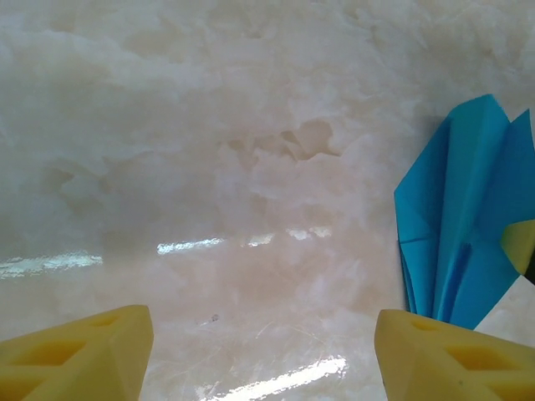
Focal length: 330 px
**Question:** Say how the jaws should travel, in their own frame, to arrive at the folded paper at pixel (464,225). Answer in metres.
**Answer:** 0.136 right / 0.040 down / 0.125 forward

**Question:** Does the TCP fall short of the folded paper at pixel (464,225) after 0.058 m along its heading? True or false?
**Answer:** true

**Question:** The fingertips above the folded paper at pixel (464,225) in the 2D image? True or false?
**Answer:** false

